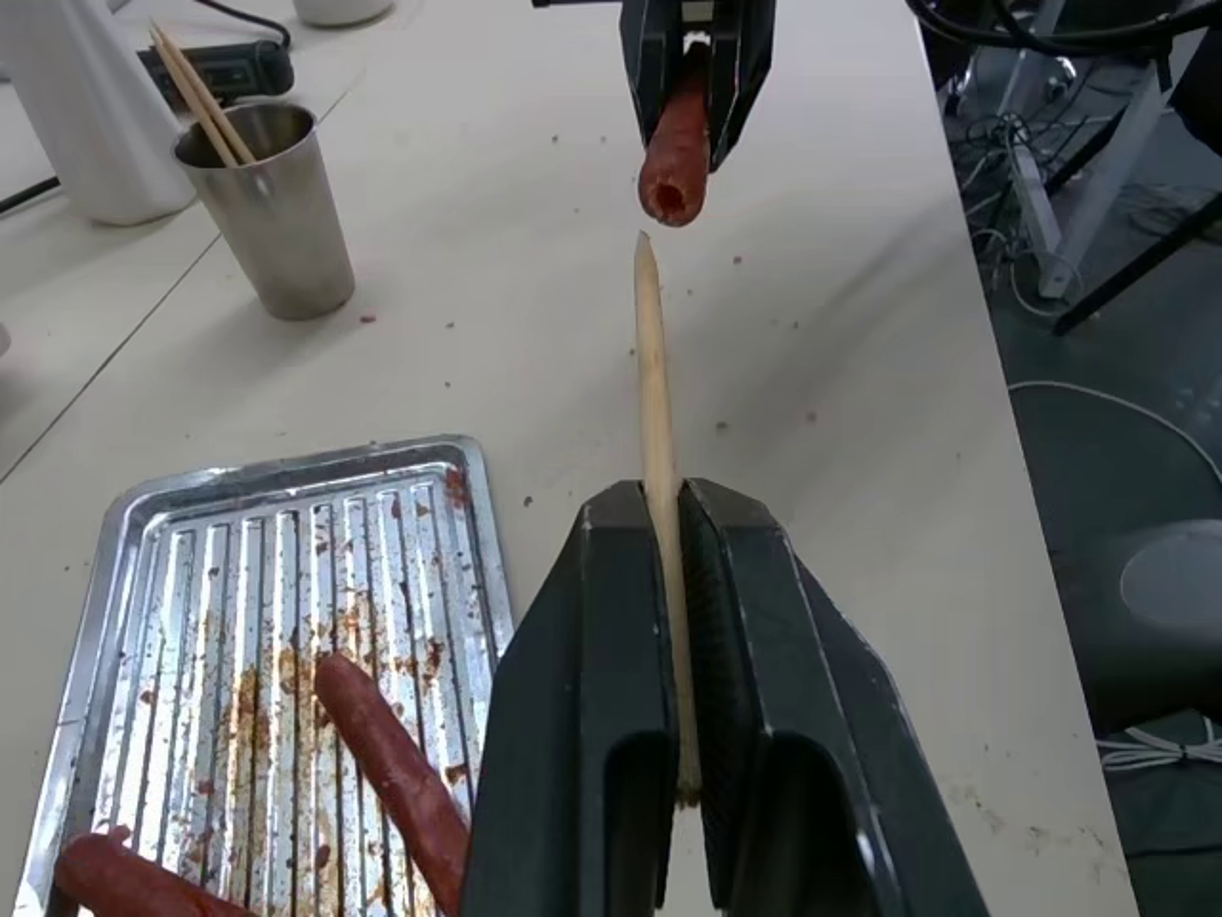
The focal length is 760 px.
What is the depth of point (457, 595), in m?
0.263
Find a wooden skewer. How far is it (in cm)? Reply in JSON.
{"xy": [663, 482], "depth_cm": 9.9}
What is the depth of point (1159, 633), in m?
0.371
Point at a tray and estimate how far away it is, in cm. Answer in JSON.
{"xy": [197, 746], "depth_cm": 23.4}
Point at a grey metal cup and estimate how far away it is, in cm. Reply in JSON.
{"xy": [273, 209], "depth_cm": 34.9}
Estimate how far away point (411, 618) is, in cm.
25.9
